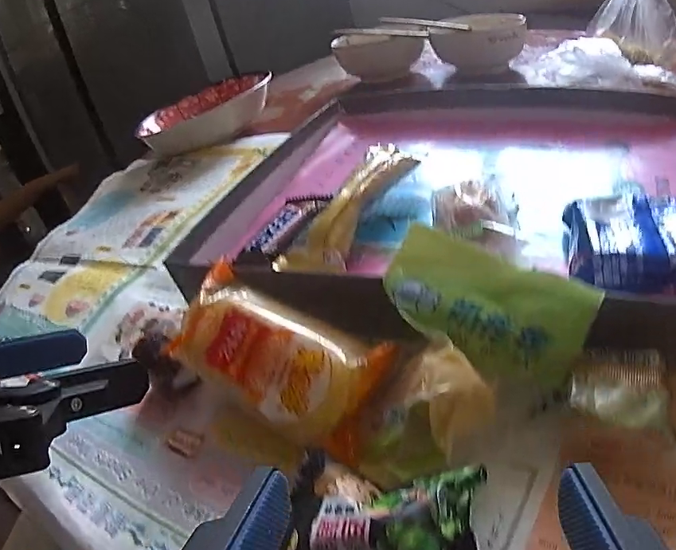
1. How far off is the spot at pixel (396, 83) from whoever took this picture?
543 mm.
2. Tell me the distance from the camera to the spot at pixel (354, 540).
125 mm.
3. From the camera's viewpoint, is the spot at pixel (364, 60) closer in than the spot at pixel (185, 225)?
No.
4. Give me the direct distance from the spot at pixel (354, 540) to the spot at pixel (96, 341).
241 mm.
5. From where the camera sits, does the spot at pixel (171, 430) lie nearer than the spot at pixel (96, 341)?
Yes.
6. What is the depth value of the spot at pixel (183, 386)?
231 mm.
7. what is distance between the spot at pixel (171, 430) and the spot at pixel (185, 225)
205 mm.
8. How far off is the spot at pixel (396, 83) from the spot at pixel (364, 60)?
47 mm.
